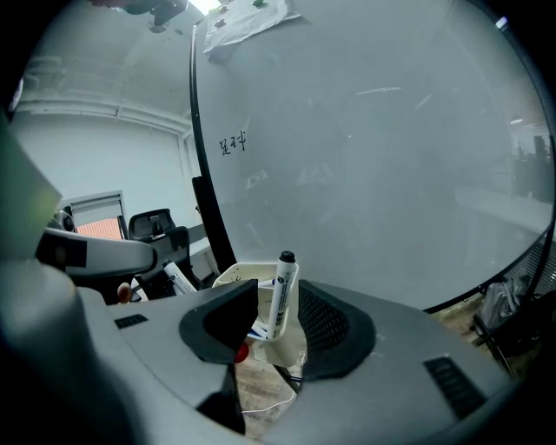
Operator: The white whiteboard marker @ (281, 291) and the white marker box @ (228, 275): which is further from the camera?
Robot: I think the white marker box.
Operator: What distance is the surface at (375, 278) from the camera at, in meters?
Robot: Somewhere near 0.151 m.
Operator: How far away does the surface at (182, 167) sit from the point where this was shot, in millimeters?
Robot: Roughly 2016 mm.
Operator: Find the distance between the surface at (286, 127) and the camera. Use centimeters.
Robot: Depth: 14.4 cm.
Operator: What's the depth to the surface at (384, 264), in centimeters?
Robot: It's 14.3 cm away.
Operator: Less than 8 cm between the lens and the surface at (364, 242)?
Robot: nope
